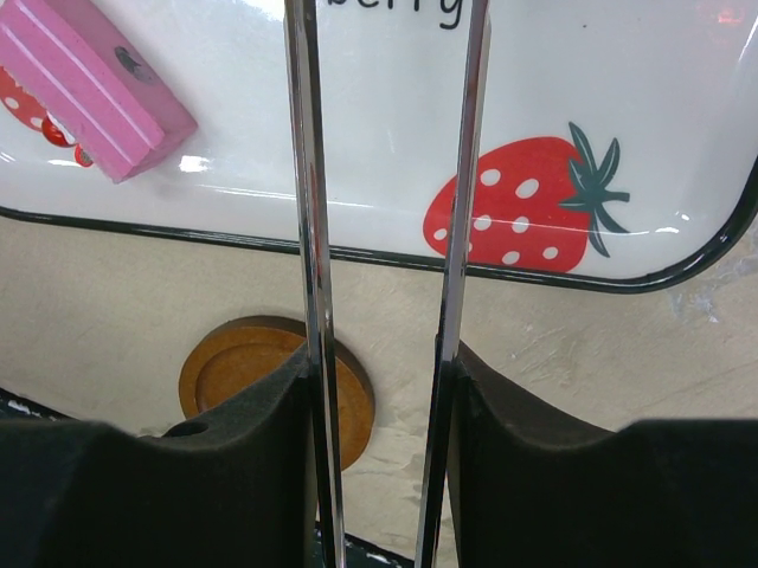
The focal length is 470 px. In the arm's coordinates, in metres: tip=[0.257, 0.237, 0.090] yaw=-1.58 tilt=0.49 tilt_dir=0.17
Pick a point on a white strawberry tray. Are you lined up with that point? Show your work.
White strawberry tray: pixel (663, 279)
Where the gripper would land: (398, 270)
Offset right in the image ≈ 0.113 m
Offset up in the image ≈ -0.001 m
Image right, in the arm's axes = (cos(yaw), sin(yaw)) = (cos(-1.58), sin(-1.58)) = (-0.009, -1.000)
Image up, in the arm's axes = (-sin(yaw), cos(yaw)) = (1.000, -0.009)
Move = offset right × image right + offset up × image up = 0.113 × (-0.009, -1.000) + (-0.001) × (1.000, -0.009) = (-0.002, -0.113) m
Goal = tip + move = (0.257, 0.237) + (-0.002, -0.113) = (0.255, 0.124) m
Length of the move = √((-0.002)² + (-0.113)²) = 0.113 m
Lined up (within 0.02 m)? 0.113 ≥ 0.02, so no
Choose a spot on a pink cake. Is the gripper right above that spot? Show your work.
Pink cake: pixel (89, 89)
Where the gripper would land: (398, 270)
Offset right in the image ≈ -0.113 m
Offset up in the image ≈ 0.076 m
Image right, in the arm's axes = (cos(yaw), sin(yaw)) = (cos(-1.58), sin(-1.58)) = (-0.009, -1.000)
Image up, in the arm's axes = (-sin(yaw), cos(yaw)) = (1.000, -0.009)
Move = offset right × image right + offset up × image up = -0.113 × (-0.009, -1.000) + 0.076 × (1.000, -0.009) = (0.077, 0.112) m
Goal = tip + move = (0.257, 0.237) + (0.077, 0.112) = (0.334, 0.349) m
Length of the move = √(0.077² + 0.112²) = 0.136 m
Lined up (within 0.02 m)? 0.136 ≥ 0.02, so no
